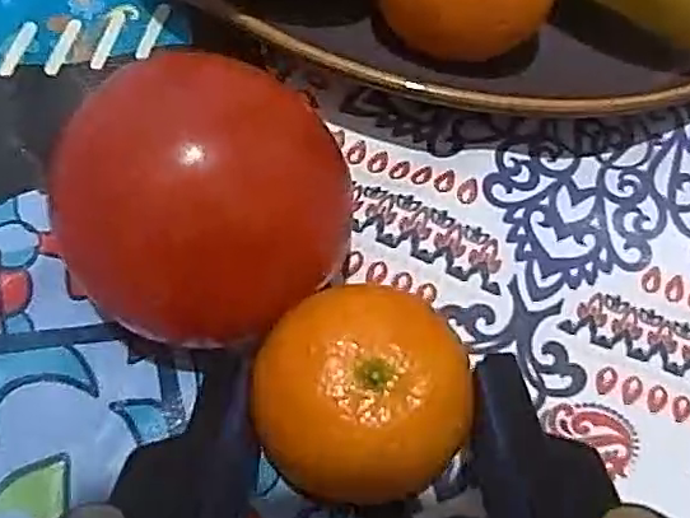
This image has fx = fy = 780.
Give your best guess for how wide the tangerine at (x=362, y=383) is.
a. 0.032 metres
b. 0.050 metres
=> a.
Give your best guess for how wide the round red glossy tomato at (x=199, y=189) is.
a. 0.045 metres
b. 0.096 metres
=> a.
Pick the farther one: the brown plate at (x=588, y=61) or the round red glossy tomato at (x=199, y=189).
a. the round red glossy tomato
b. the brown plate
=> b.
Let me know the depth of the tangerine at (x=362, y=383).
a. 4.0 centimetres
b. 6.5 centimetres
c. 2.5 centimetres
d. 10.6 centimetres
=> d.
